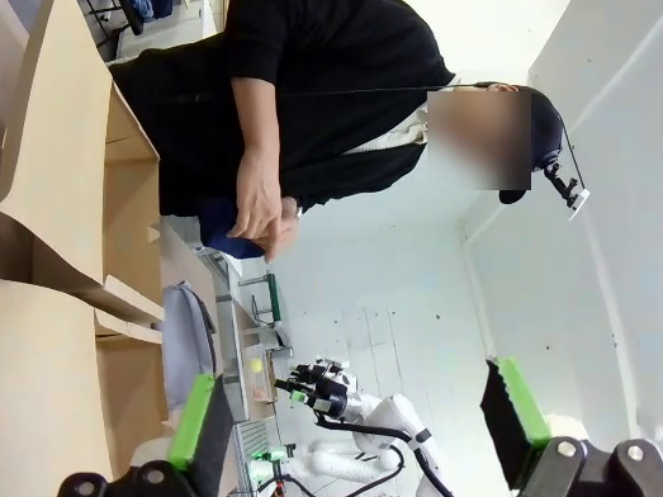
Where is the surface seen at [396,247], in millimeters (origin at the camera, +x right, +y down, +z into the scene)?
(587, -7, 4149)

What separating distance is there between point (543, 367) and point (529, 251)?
87.0 centimetres

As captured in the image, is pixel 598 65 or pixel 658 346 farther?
pixel 598 65

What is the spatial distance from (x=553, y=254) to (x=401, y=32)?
2689 mm

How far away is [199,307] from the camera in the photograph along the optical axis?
785 mm

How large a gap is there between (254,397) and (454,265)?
2.561m

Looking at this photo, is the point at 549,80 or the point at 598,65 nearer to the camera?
the point at 598,65

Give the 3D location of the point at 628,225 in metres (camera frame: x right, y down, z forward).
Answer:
(1.653, -0.139, 2.195)

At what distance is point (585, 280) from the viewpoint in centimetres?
259.0

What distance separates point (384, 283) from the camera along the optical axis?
4016mm

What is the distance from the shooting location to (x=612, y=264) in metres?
2.331

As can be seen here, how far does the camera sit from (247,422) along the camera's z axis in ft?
7.076

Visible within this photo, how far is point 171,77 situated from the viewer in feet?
2.359

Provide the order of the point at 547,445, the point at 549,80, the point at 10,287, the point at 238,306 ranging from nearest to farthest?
the point at 547,445, the point at 10,287, the point at 238,306, the point at 549,80

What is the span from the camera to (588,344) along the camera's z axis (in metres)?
2.545

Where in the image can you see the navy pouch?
(223,230)

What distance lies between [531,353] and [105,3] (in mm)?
3661

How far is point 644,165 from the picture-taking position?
79.69 inches
